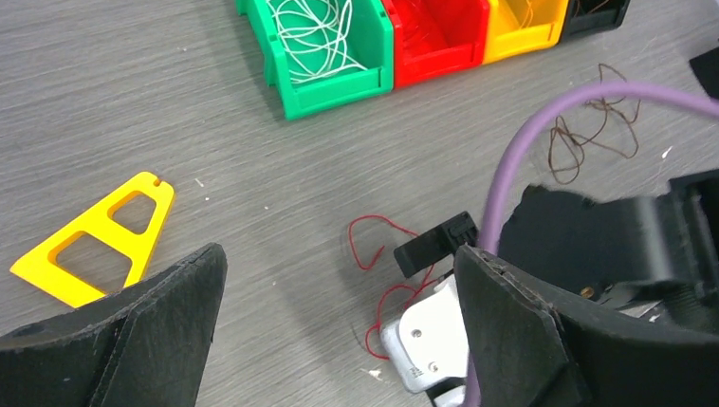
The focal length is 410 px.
> how far is the spot at pixel (71,300) from the spot at pixel (415,254) in real life
Tell me briefly.
About 11.0 inches, straight-line.
> Tell me the distance between the spot at pixel (677,245) and the spot at pixel (384,34). Tell me briefly.
Around 12.0 inches.
> So which is further, the spot at pixel (677,245) or the spot at pixel (21,255)? Tell me briefly.
That's the spot at pixel (21,255).
> What's the distance to the spot at pixel (415,254) from the camera position? Tell me briefly.
About 11.9 inches from the camera.
> What's the z-distance of the spot at pixel (328,229) from the camera? Tell me briefly.
16.2 inches, roughly.
> Answer this for the image: the spot at pixel (410,390) closer to the camera than the spot at pixel (71,300)?
Yes.
